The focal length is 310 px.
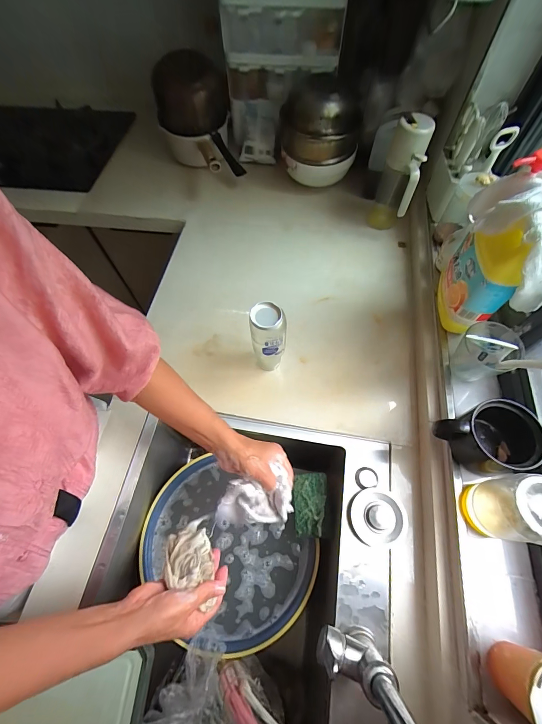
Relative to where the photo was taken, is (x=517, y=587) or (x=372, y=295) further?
(x=372, y=295)

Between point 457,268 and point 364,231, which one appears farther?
point 364,231

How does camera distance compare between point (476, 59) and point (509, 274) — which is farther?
point (476, 59)

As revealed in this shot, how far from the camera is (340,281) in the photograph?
2.338 ft

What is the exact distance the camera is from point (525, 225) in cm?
39.3

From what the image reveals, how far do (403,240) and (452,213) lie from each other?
0.388ft

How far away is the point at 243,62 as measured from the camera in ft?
2.644

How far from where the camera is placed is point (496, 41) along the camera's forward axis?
51.8 cm

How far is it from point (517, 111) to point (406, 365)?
1.713 ft

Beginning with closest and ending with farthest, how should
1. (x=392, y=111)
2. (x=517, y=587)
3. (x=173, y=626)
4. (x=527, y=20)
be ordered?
(x=173, y=626), (x=517, y=587), (x=527, y=20), (x=392, y=111)

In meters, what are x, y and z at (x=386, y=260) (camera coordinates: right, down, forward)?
(0.267, -0.234, 0.713)

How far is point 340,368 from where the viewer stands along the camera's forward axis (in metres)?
0.627

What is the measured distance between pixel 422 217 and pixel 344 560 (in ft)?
2.477

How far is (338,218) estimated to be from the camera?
2.769 feet

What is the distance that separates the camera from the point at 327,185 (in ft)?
2.791

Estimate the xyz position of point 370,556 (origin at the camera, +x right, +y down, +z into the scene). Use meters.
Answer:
(0.155, 0.302, 0.481)

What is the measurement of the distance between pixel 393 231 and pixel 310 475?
25.15 inches

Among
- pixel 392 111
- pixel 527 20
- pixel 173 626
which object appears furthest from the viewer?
pixel 392 111

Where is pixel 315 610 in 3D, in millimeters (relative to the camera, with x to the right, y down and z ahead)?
(82, 463, 577)

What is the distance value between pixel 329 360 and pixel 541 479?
0.365m

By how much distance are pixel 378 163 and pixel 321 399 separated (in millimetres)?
612

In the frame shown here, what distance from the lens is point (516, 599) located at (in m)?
0.397

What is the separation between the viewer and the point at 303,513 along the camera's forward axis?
0.570m
